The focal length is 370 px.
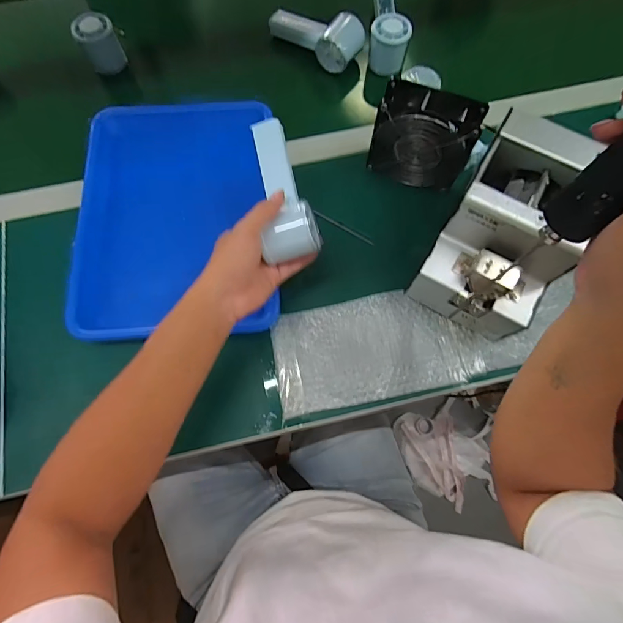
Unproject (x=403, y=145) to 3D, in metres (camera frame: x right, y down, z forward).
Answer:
(0.115, -0.207, 0.469)

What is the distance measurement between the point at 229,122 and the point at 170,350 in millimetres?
397

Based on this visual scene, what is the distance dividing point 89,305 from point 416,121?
453mm

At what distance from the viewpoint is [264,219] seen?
36.3 centimetres

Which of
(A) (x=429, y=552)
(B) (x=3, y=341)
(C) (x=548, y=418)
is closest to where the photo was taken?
(C) (x=548, y=418)

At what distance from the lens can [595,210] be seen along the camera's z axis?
8.38 inches

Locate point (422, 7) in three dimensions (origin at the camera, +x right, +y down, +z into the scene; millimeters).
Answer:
(358, -982, 1209)

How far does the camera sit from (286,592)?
0.300m

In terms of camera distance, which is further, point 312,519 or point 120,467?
point 312,519

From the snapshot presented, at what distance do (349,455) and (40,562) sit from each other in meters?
0.395

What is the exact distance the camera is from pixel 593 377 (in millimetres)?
254

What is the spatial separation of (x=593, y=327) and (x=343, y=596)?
0.266m

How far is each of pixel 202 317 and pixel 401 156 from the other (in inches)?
12.92

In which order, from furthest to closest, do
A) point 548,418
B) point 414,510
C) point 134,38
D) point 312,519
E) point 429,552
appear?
point 134,38
point 414,510
point 312,519
point 429,552
point 548,418

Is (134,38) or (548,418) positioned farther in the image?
(134,38)

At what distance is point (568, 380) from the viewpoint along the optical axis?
0.261 meters

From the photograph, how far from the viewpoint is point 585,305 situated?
0.756ft

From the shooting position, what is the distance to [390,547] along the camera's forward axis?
0.359 meters

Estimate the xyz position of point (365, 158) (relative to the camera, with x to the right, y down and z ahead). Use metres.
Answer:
(0.074, -0.212, 0.519)

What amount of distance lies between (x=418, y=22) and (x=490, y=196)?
1223 millimetres

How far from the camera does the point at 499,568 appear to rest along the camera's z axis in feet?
0.946

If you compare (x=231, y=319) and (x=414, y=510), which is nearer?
(x=231, y=319)

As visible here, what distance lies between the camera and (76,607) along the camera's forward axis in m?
0.221
